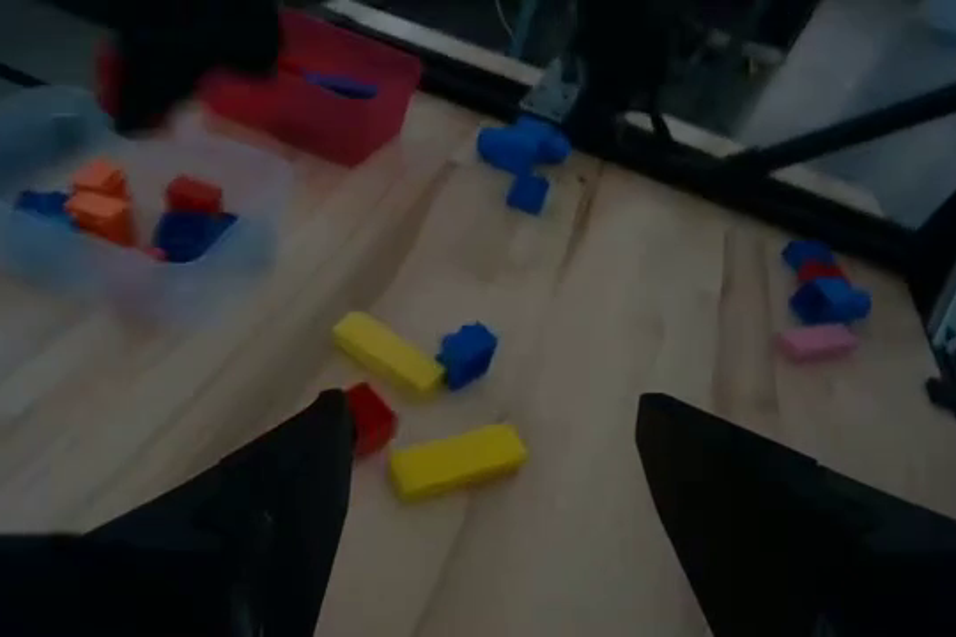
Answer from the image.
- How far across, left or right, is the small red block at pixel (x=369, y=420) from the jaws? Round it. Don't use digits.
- Left by six centimetres
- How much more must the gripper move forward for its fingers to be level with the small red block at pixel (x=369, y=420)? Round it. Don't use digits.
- Eighteen centimetres
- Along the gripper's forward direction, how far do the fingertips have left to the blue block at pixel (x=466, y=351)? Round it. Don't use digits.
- Twenty-two centimetres
